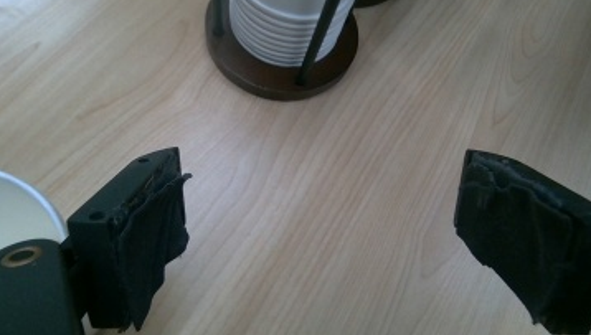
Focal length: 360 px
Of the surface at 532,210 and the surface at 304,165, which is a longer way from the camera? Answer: the surface at 304,165
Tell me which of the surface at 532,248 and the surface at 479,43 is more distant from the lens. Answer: the surface at 479,43
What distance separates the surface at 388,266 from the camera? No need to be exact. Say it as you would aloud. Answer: twenty-one centimetres
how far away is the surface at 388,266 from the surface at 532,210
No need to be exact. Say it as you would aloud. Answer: fifteen centimetres
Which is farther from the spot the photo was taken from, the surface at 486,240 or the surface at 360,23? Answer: the surface at 360,23
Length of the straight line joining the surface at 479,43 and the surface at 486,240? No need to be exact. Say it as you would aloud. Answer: twenty-five centimetres
